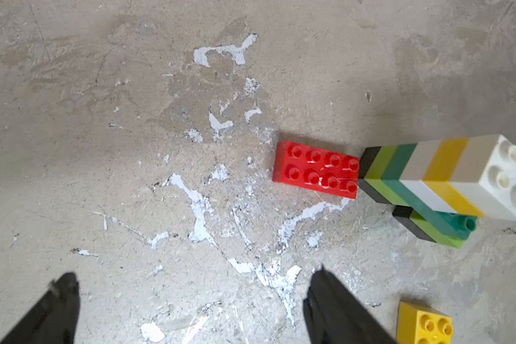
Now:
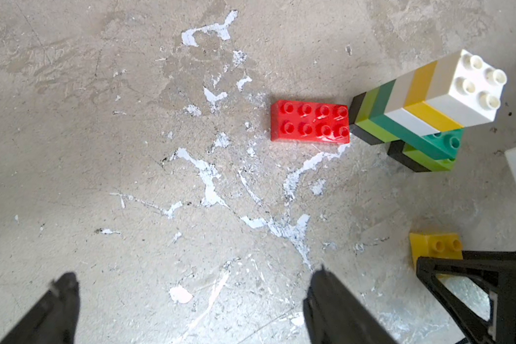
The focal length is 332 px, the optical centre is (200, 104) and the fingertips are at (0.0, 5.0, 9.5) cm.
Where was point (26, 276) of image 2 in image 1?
out of view
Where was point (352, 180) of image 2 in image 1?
[351, 237]
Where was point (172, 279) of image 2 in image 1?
[145, 314]
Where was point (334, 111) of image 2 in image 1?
[344, 162]
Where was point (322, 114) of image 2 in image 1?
[331, 163]
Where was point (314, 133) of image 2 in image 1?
[319, 183]
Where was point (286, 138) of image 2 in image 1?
[288, 183]
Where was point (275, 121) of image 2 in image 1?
[280, 163]
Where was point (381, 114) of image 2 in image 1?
[396, 179]
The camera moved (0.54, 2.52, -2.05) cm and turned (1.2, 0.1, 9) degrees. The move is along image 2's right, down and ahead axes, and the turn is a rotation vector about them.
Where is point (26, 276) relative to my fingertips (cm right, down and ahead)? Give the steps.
In image 1: out of view, so can't triangulate
Estimated depth ≈ 24.5 cm
Right of the camera ≈ -12.8 cm
Down from the camera ≈ 11.9 cm
From the fingertips = (right, down, depth) − fingertips = (-12.8, 11.9, 24.5) − (0.0, 5.0, 9.5) = (-12.8, 6.9, 15.0) cm
If I closed now, would that point be between the fingertips? no
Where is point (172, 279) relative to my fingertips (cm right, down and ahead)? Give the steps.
In image 1: (145, 314)
Lens distortion: small
Corrected for the turn = (145, 314) rotated by (-1.2, -0.1, -9) degrees = (178, 330)
Parallax in y = 330 − 279 = 51 px
Pixels from centre = 330 − 104 = 226 px
Depth = (focal length × move down − pixels from centre × move ahead) / parallax = (332 × 2.52 − 226 × (-2.05)) / 51 = (836.64 − (-463.3)) / 51 = 1299.94 / 51 = 25.5 cm
Right of the camera ≈ -2.2 cm
Down from the camera ≈ 12.6 cm
From the fingertips = (right, down, depth) − fingertips = (-2.2, 12.6, 25.5) − (0.0, 5.0, 9.5) = (-2.2, 7.6, 16.0) cm
If I closed now, would that point be between the fingertips? no
